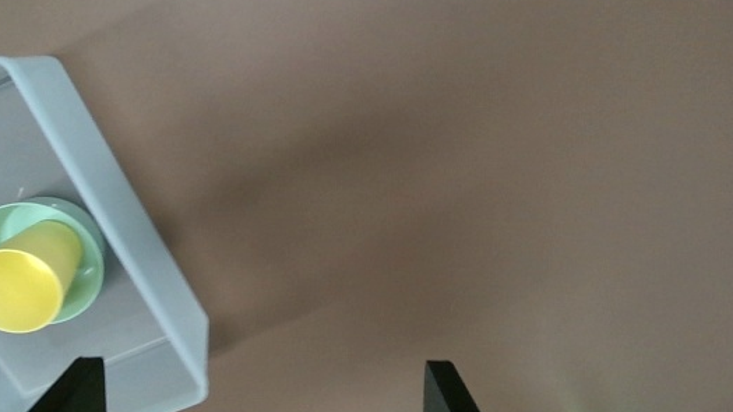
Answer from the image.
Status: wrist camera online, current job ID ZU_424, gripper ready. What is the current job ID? The current job ID is ZU_424.
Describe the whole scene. A pale blue-grey plastic bin sits at the left edge of the view, holding a yellow cup and a light green dish. The rest of the view is a plain brown surface with soft shadows. Two dark gripper fingers poke in from the bottom edge.
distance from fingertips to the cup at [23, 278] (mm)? 350 mm
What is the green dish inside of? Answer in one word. Bin
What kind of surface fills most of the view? It is a plain, smooth brown surface with some soft shadows.
